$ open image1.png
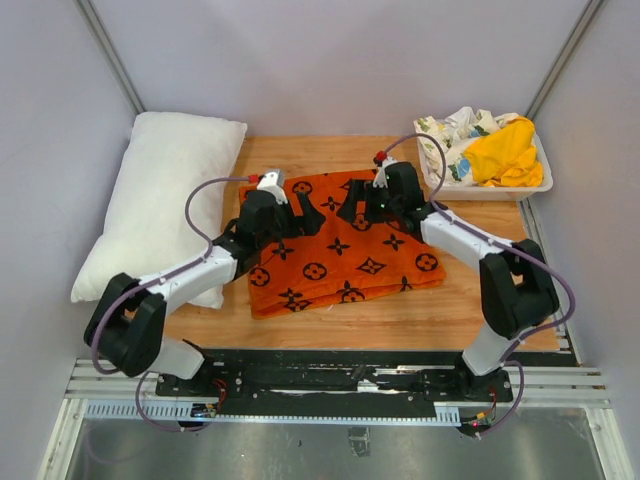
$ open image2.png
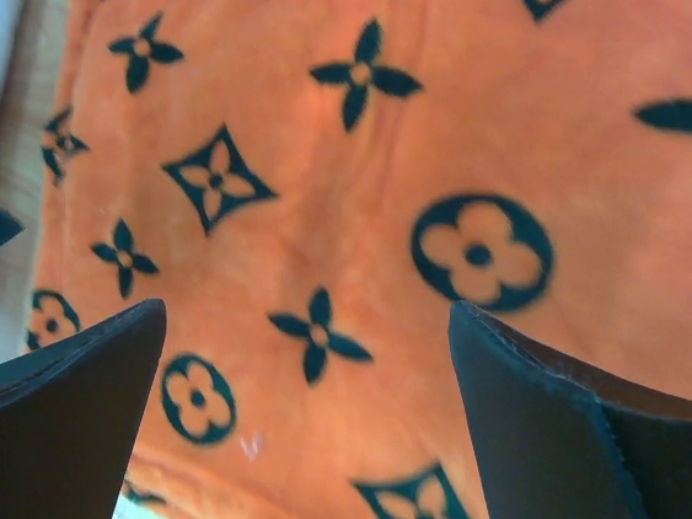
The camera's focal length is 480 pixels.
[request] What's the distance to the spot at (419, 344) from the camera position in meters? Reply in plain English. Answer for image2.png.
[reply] Around 0.23 m.
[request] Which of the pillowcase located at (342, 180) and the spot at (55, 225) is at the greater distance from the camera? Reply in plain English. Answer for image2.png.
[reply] The spot at (55, 225).
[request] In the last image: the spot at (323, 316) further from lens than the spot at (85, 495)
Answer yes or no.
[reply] yes
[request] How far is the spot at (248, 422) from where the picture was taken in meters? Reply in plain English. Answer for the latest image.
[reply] About 0.28 m.
